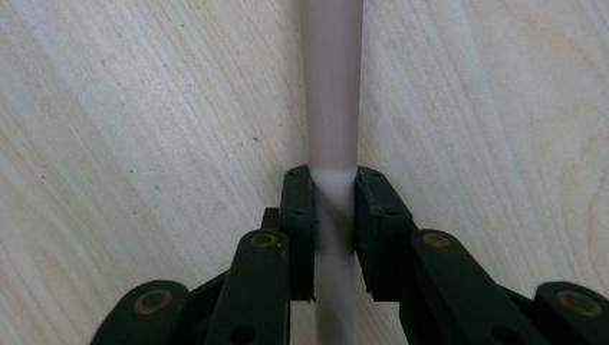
how far away is the spot seen at (x=331, y=86) from the camera in this shot
Answer in centimeters.

7.6 centimetres

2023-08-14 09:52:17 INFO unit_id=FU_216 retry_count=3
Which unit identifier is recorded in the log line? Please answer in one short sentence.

The recorded unit identifier is FU_216.

depth from camera for pixel (x=155, y=82)
Answer in centimeters.

10.7 centimetres

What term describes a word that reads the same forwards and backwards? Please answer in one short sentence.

Such a word is called a palindrome.

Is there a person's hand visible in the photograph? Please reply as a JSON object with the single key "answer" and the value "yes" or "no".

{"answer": "no"}

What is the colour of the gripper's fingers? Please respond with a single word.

Black

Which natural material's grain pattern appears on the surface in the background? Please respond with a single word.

Wood

Depth-wise, which is further back, pixel (x=322, y=135) or pixel (x=22, y=157)?

Pixel (x=22, y=157)

How far apart are pixel (x=322, y=135) and the spot seen at (x=331, y=86) in real space, point to point? Answer in centimeters.

1.2 centimetres

